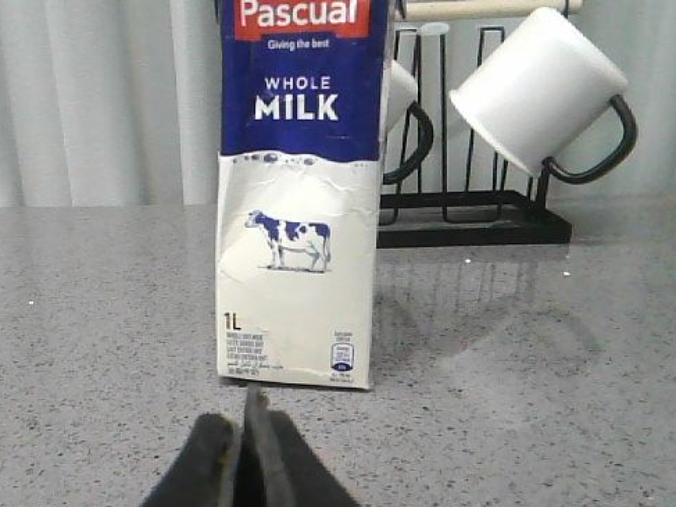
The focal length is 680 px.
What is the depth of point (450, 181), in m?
0.66
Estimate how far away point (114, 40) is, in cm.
65.5
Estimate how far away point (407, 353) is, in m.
0.37
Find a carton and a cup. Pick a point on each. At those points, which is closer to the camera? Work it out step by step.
Carton: pixel (303, 96), depth ≈ 28.4 cm
Cup: pixel (544, 86), depth ≈ 46.5 cm
Compare the depths: 28.4 < 46.5
Closer to the camera: carton
